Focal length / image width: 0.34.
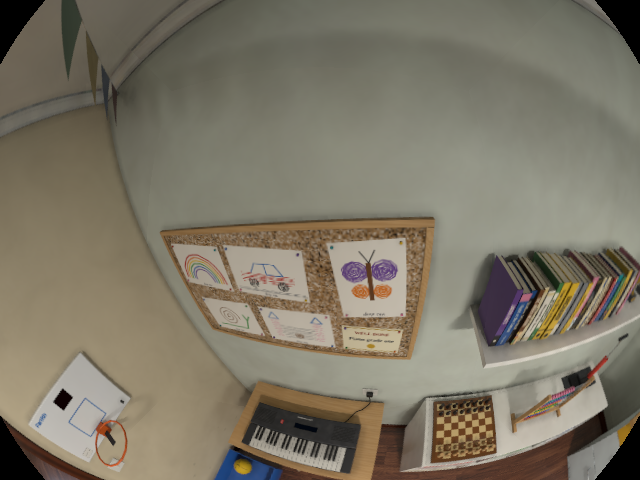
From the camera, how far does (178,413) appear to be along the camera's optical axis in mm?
830

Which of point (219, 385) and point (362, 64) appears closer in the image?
point (362, 64)

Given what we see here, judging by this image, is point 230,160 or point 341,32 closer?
point 341,32

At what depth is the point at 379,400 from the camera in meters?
1.023

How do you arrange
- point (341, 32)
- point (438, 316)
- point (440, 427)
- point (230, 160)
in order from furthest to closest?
point (440, 427), point (438, 316), point (230, 160), point (341, 32)

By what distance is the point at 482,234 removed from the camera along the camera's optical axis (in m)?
0.447

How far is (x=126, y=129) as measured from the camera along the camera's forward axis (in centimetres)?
56.4

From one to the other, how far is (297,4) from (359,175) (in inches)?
17.74

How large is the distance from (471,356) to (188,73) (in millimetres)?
1409

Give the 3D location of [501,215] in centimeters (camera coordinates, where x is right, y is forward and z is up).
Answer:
(44.6, 40.9, 6.0)

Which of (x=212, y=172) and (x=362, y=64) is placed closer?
(x=362, y=64)

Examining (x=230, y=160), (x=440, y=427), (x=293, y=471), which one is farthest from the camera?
(x=293, y=471)

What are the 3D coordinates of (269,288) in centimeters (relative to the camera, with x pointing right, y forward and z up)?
(-17.0, 71.4, -16.3)

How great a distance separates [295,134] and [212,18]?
0.451 m

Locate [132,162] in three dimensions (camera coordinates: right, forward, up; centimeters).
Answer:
(-77.5, 63.5, 32.0)

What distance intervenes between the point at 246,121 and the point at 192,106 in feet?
0.666

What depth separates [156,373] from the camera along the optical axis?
0.786 metres

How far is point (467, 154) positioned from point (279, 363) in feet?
3.912

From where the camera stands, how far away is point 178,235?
2.380 ft

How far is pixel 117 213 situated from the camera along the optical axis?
0.688m

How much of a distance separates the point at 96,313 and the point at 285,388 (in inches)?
45.99

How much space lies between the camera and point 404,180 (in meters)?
0.448

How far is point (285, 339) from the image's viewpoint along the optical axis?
2.803 ft
